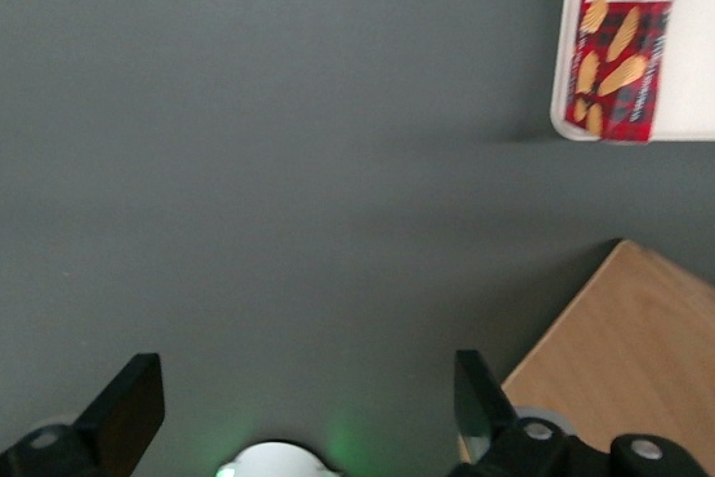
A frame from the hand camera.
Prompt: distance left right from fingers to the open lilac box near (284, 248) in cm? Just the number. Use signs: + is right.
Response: No open lilac box in this image.

